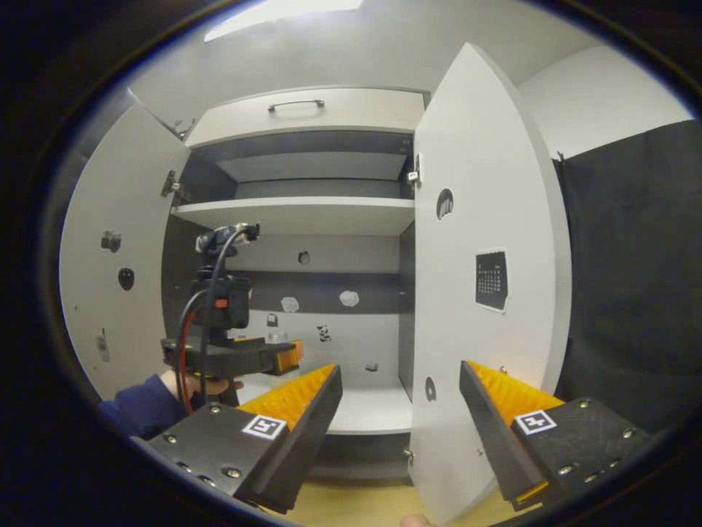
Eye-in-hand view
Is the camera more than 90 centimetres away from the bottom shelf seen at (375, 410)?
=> No
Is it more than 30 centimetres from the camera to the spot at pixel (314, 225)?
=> Yes
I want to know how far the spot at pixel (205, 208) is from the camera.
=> Looks like 34.5 centimetres.
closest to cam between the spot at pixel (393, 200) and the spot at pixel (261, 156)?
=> The spot at pixel (393, 200) sits closer.
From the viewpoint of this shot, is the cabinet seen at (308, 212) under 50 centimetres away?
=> Yes
